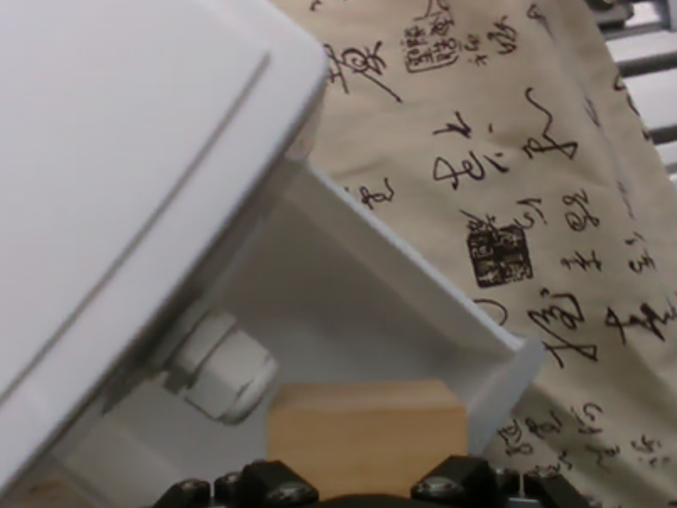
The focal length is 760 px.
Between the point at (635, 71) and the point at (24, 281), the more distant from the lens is the point at (635, 71).
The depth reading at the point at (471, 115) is 40.4 cm.
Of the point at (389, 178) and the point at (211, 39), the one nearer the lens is the point at (211, 39).
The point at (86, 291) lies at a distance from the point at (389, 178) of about 23.2 cm.
